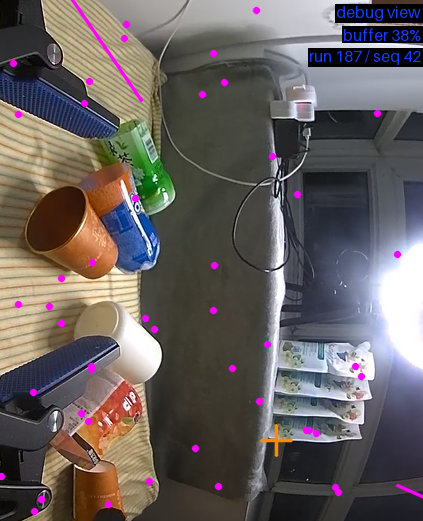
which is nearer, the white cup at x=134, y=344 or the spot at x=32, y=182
The spot at x=32, y=182.
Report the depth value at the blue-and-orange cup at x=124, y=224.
Looks like 0.322 m.
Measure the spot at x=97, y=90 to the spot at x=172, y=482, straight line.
~0.739 m
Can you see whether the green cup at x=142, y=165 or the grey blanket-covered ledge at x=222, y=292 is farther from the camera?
The grey blanket-covered ledge is the more distant one.
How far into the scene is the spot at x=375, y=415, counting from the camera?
Maybe 1.085 m.
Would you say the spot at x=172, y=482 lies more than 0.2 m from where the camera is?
yep
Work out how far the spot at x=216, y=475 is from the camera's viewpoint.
I'd estimate 0.489 m.
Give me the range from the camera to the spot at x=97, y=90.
The camera is 0.318 m from the spot at x=97, y=90.
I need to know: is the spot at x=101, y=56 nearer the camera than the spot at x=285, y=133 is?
yep
